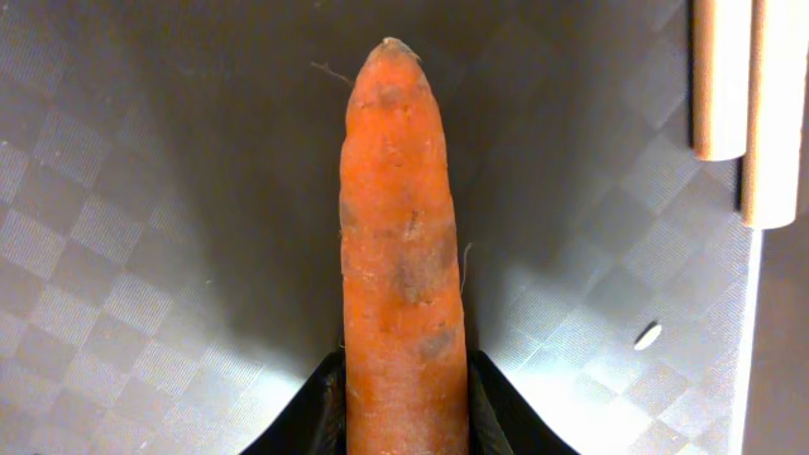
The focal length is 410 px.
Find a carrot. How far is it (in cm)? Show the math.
Position in the image: (402, 310)
Edge pixels: (342, 248), (456, 244)
Size in pixels = √((456 − 342)² + (248 − 244)²) = 114 px
Real size ≈ 2.2 cm
Depth = focal length × real size / size in pixels = 410 × 2.2 / 114 = 7.9 cm
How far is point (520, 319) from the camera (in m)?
0.092
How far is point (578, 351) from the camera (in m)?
0.094
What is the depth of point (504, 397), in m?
0.069
